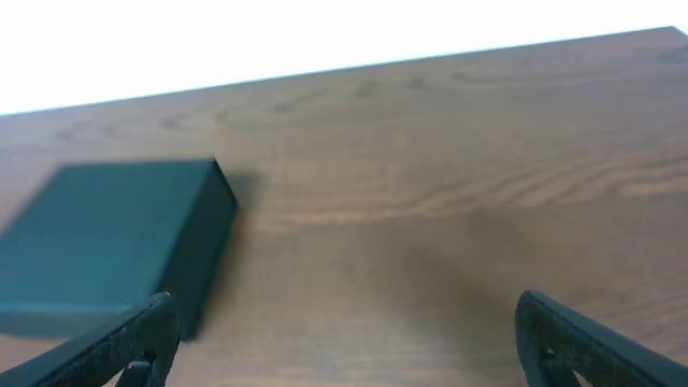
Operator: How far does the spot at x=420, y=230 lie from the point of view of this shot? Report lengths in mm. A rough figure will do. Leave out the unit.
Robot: 394
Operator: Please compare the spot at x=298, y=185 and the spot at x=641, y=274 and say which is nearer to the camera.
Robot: spot at x=641, y=274
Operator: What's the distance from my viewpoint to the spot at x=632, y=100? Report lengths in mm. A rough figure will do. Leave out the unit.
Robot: 488
